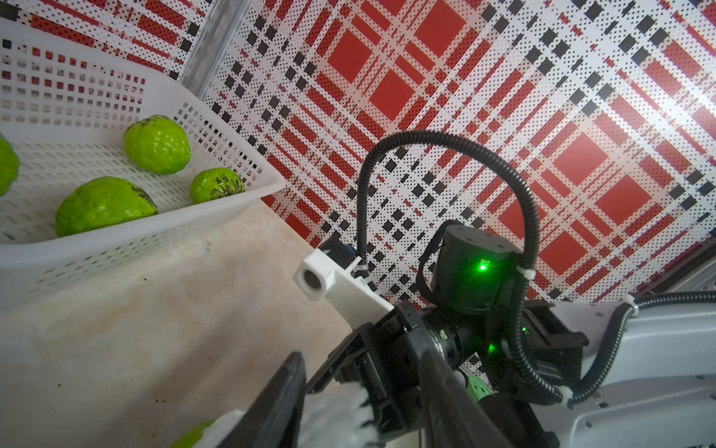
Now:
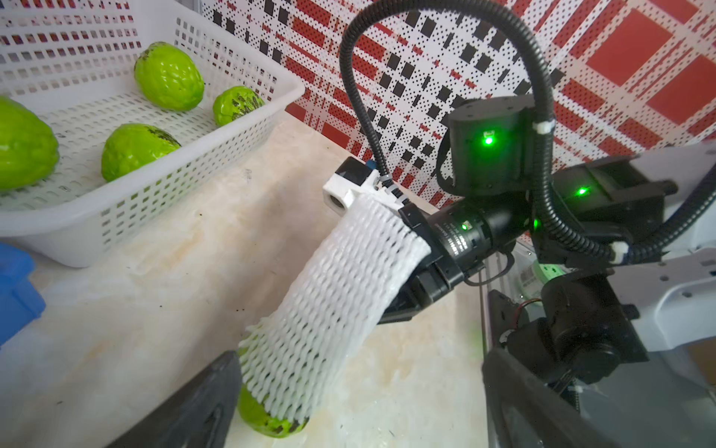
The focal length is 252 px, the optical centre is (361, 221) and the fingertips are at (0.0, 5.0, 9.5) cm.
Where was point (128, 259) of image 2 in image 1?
[39, 317]
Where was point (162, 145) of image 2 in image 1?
[140, 203]
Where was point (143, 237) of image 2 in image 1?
[69, 293]
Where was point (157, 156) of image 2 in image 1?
[131, 213]
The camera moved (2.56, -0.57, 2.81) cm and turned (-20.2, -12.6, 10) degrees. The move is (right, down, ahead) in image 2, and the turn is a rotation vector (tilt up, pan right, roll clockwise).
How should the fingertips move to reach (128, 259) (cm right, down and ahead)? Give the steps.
In image 1: (39, 317)
Lens distortion: small
Corrected for the turn = (39, 317) rotated by (20.2, 12.6, -10) degrees = (180, 251)
Shift in x = 180 - 128 = 52 px
Pixels from centre = 180 - 361 = -181 px
Depth = (focal length * move right - pixels from centre * move ahead) / shift = (252 * 2.56 - (-181) * 2.81) / 52 = (645.12 - (-508.61)) / 52 = 1153.73 / 52 = 22.2 cm
Right of the camera ≈ -20.7 cm
Down from the camera ≈ 3.2 cm
Offset = (right, down, depth) - fingertips = (-20.7, 3.2, 22.2) - (0.0, 5.0, 9.5) = (-20.7, -1.8, 12.7) cm
Is that point where the fingertips would close? no
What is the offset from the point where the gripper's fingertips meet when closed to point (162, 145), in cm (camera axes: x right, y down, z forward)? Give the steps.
In image 1: (140, 203)
Lens distortion: small
Corrected for the turn = (140, 203) rotated by (20.2, 12.6, -10) degrees = (207, 150)
Shift in x = 207 - 162 = 45 px
Pixels from centre = 207 - 361 = -154 px
Depth = (focal length * move right - pixels from centre * move ahead) / shift = (252 * 2.56 - (-154) * 2.81) / 45 = (645.12 - (-432.74)) / 45 = 1077.86 / 45 = 24.0 cm
Right of the camera ≈ -19.1 cm
Down from the camera ≈ -6.8 cm
Offset = (right, down, depth) - fingertips = (-19.1, -6.8, 24.0) - (0.0, 5.0, 9.5) = (-19.1, -11.8, 14.5) cm
Is that point where the fingertips would close? no
